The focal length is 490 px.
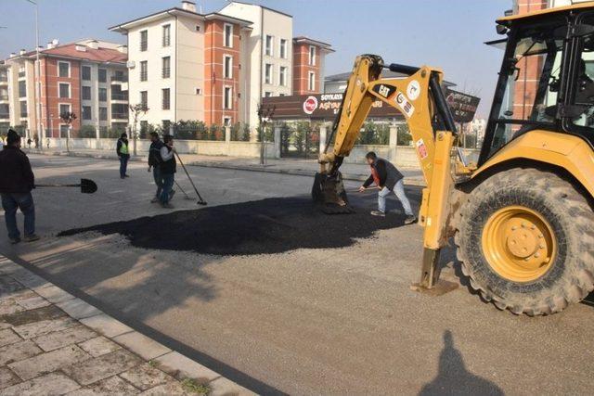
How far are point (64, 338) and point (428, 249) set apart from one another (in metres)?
3.58

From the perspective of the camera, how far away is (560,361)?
381 cm

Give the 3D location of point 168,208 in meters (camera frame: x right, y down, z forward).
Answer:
(-2.89, 0.23, 10.98)

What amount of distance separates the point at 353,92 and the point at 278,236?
2.82 m

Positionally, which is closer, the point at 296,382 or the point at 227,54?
the point at 296,382

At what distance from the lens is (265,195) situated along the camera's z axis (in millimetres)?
13367

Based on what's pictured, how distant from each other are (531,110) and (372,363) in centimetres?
311

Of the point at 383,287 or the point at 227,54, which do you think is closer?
the point at 383,287

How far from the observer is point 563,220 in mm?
4215

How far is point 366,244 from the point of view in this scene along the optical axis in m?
7.70

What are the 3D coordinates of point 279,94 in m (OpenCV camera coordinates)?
(-2.03, -12.28, 57.75)

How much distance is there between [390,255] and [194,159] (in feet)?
82.3

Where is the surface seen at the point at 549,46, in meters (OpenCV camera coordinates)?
(2.56, -1.53, 4.95)

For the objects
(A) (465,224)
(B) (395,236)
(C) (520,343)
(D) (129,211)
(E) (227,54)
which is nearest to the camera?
(C) (520,343)

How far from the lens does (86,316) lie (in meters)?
4.46

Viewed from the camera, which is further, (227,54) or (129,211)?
(227,54)

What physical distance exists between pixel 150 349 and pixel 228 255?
3194mm

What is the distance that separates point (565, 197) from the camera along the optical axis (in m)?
4.26

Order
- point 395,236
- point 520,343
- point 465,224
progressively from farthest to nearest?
1. point 395,236
2. point 465,224
3. point 520,343

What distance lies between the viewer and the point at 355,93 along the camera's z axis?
27.4 feet

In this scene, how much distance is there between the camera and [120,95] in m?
71.1

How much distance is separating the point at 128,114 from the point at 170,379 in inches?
2719

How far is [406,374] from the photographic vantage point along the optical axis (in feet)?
12.0
